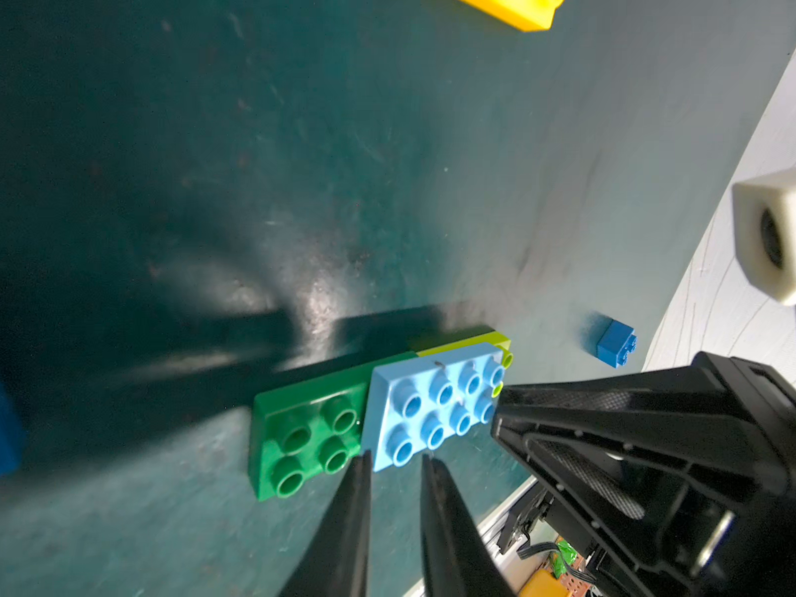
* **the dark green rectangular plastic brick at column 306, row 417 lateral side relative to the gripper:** left
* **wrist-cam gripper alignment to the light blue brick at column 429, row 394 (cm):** right: 1.0 / up: 0.3
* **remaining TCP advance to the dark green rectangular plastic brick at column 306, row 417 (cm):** 1.2
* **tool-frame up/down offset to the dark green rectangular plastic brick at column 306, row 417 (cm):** up: 1.1
